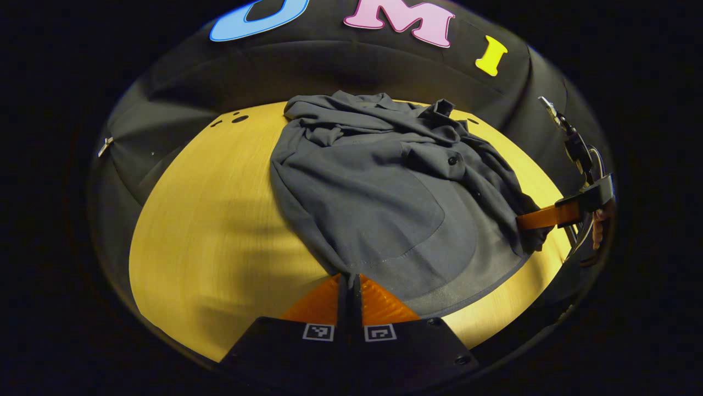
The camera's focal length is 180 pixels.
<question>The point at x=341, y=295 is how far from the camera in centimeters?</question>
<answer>about 10.1 cm</answer>
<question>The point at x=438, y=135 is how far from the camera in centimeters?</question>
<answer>about 28.0 cm</answer>
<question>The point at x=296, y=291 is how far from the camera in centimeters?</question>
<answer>about 12.5 cm</answer>
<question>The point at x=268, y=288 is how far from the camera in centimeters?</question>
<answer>about 12.3 cm</answer>
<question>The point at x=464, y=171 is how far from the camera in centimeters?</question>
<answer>about 21.0 cm</answer>
